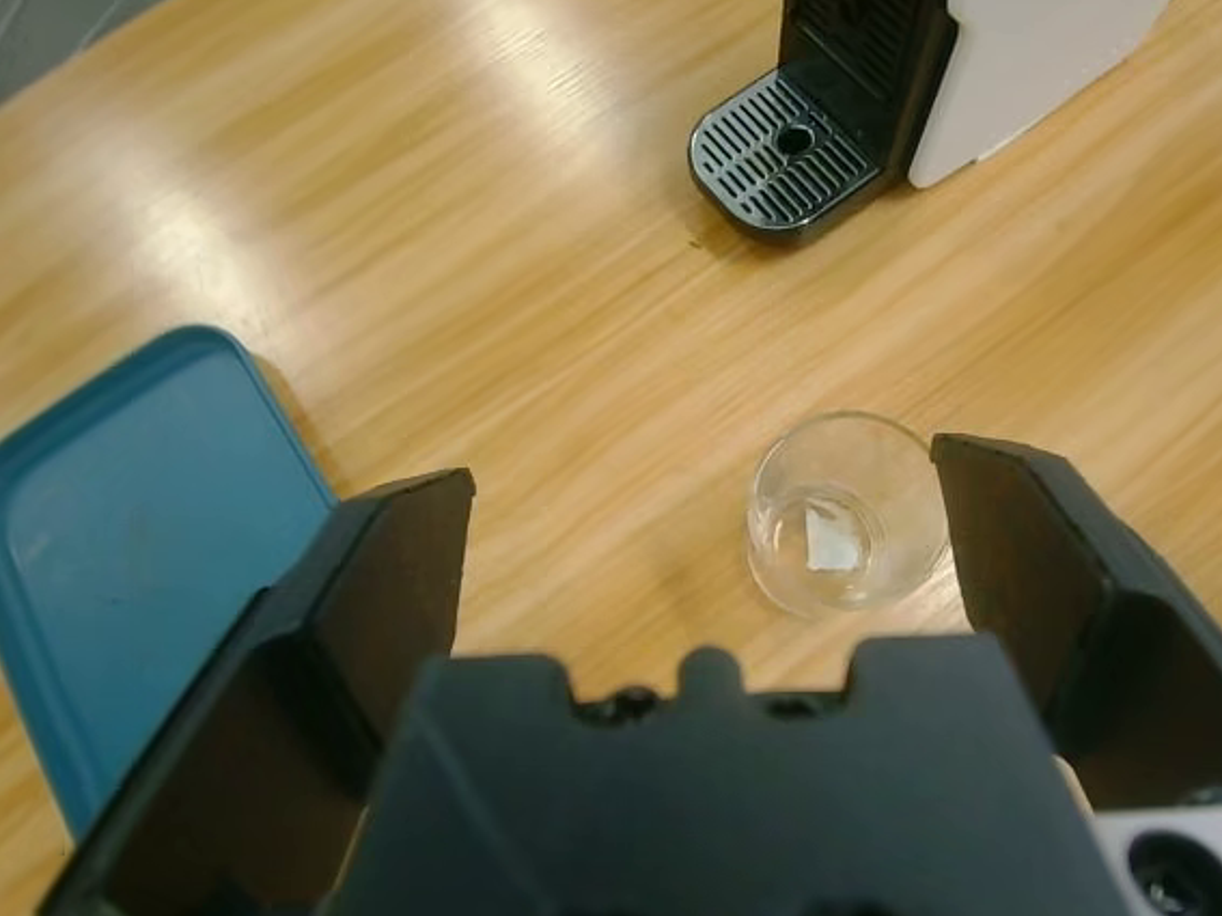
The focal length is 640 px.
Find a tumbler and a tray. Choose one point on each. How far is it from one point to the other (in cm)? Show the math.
Tumbler: pixel (843, 514), depth ≈ 30.8 cm
Tray: pixel (126, 544), depth ≈ 31.3 cm
Offset in the image plane ≈ 35.4 cm
Depth offset = 31.3 − 30.8 = 0.5 cm
Straight-line distance = √(offset in the image plane² + depth offset²) = √(35.4² + 0.5²) = 35.4 cm
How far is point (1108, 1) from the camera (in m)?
0.289
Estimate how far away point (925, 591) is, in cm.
30.0
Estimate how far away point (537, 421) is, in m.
0.324
